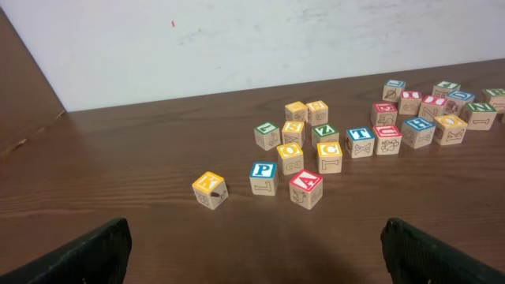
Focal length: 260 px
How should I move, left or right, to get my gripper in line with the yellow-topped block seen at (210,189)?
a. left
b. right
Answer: a
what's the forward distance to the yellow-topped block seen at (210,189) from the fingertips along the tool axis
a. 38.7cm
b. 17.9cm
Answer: b
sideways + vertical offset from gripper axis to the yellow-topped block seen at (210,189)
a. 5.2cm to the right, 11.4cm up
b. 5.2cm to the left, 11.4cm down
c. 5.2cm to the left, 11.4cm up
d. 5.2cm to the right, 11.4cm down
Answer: b
